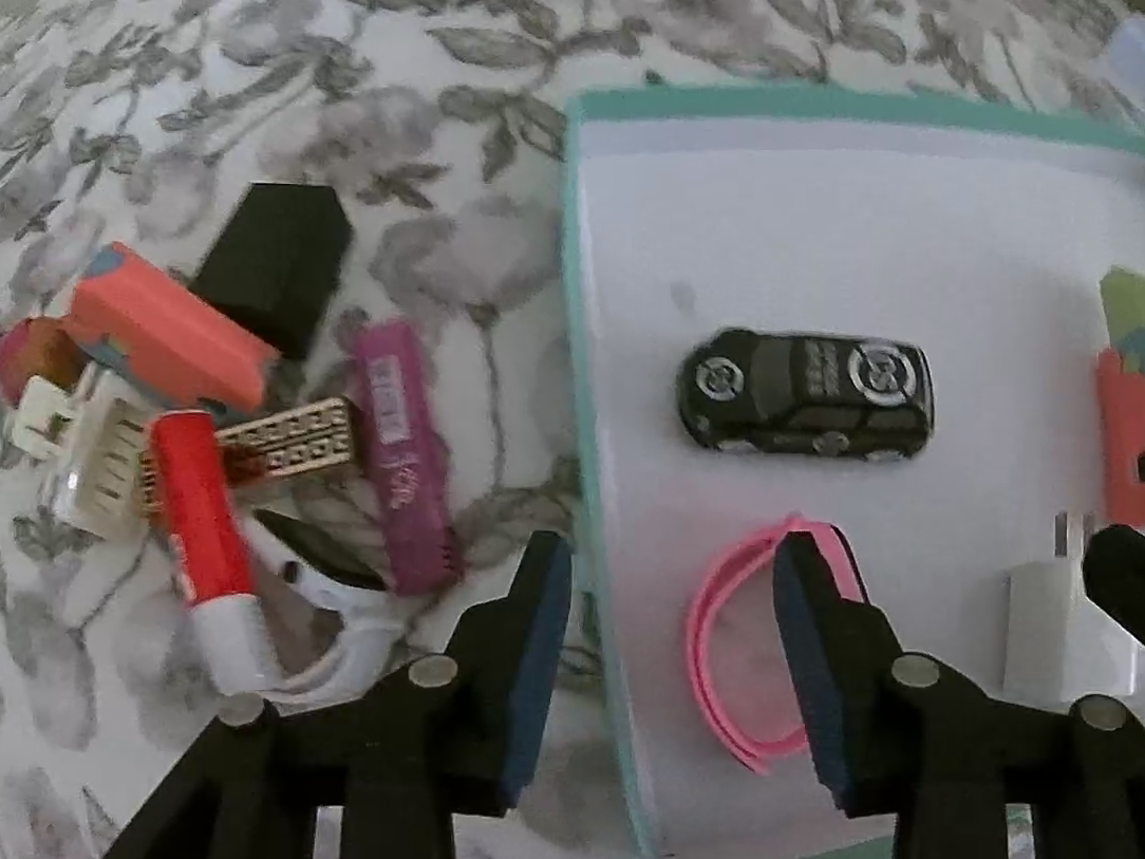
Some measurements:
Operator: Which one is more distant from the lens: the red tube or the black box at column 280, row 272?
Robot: The black box.
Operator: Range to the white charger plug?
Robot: Approximately 14.6 cm.
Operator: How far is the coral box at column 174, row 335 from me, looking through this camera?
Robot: Approximately 14.2 cm.
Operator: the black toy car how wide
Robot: Approximately 3.4 cm.
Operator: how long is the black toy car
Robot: Approximately 7.1 cm.
